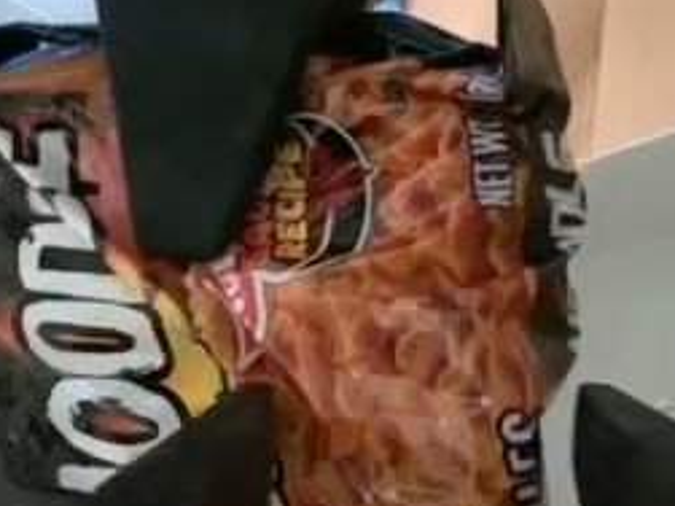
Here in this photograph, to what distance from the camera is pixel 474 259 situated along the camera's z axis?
4.01 inches

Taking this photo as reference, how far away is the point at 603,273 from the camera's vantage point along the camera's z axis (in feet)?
1.063

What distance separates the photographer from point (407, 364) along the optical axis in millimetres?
101

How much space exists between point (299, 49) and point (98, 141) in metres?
0.028

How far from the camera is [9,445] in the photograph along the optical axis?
4.28 inches

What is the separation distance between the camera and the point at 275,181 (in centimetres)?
10.6

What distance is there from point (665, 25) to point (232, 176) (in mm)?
282

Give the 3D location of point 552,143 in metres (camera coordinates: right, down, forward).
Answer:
(0.026, -0.013, 0.105)

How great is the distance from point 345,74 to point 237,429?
4.6cm

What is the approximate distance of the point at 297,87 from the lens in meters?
0.106

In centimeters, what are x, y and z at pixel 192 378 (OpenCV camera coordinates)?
(-1.8, 1.5, 10.7)

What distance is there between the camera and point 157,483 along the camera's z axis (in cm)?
7.7

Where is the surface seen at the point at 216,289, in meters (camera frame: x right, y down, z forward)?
(-0.015, 0.004, 0.105)

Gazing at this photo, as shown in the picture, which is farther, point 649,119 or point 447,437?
point 649,119

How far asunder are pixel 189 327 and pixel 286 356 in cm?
1.3

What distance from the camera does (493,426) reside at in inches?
3.94

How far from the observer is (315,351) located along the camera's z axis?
10.2 cm

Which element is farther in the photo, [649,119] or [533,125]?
[649,119]
